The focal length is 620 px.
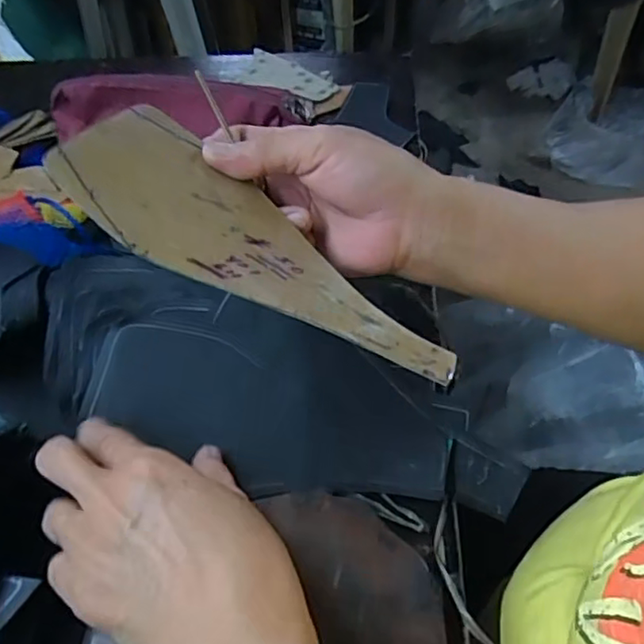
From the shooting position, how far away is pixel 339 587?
0.31 m

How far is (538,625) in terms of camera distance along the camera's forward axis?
325 millimetres

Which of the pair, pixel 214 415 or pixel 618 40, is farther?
pixel 618 40

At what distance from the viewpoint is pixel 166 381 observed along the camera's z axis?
36.0 cm

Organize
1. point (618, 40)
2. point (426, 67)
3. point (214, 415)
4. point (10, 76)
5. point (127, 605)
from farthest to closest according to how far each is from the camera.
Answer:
1. point (426, 67)
2. point (618, 40)
3. point (10, 76)
4. point (214, 415)
5. point (127, 605)

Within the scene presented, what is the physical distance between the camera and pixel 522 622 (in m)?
0.33

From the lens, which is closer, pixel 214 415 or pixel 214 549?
pixel 214 549

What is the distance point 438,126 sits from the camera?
177.9 cm

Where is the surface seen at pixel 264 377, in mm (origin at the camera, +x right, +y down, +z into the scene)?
(-35, 33, 372)

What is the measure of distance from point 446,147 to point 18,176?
1430 millimetres

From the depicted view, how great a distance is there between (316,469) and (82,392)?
14.3 centimetres

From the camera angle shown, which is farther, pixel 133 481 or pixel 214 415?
pixel 214 415

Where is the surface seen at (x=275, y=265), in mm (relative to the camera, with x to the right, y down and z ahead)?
(-22, -26, 287)

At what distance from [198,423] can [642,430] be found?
0.39 m

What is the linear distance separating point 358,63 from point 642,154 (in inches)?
50.24

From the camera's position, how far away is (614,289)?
13.05 inches

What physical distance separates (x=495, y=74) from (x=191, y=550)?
1.97 m

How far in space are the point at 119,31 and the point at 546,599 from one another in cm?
197.9

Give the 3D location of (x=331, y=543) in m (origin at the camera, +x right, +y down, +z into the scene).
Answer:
(0.005, 0.115, 0.325)

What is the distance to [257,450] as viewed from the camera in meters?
0.36

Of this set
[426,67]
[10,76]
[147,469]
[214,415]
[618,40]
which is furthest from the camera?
[426,67]

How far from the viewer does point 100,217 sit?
0.832 feet

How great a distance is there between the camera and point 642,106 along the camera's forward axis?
163.5cm
